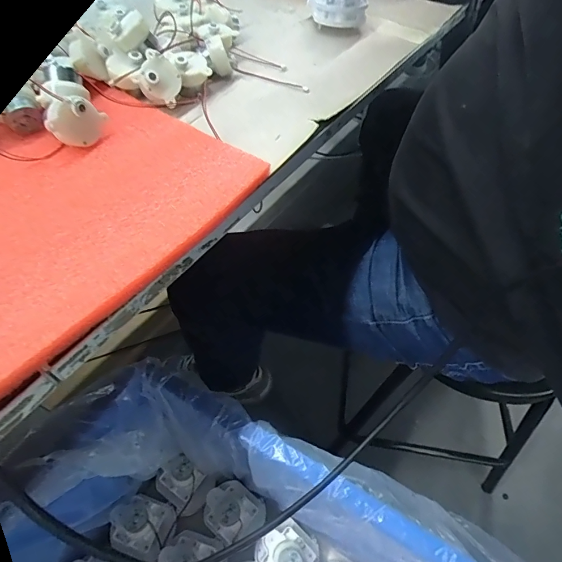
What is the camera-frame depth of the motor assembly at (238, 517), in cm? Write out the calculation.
Opposite edges: (211, 532), (261, 499)
Actual size parallel to the image plane ≈ 6.7 cm
Size in pixels = √((261 − 211)² + (532 − 499)²) = 60 px
Focal length ≈ 390 px
Depth = focal length × actual size ÷ size in pixels = 390 × 6.7 ÷ 60 = 43.5 cm
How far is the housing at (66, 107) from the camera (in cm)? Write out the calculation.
Opposite edges: (42, 63), (96, 143)
Actual size parallel to the image plane ≈ 6.4 cm
Size in pixels = √((96 − 42)² + (143 − 63)²) = 97 px
Depth = focal length × actual size ÷ size in pixels = 390 × 6.4 ÷ 97 = 25.7 cm
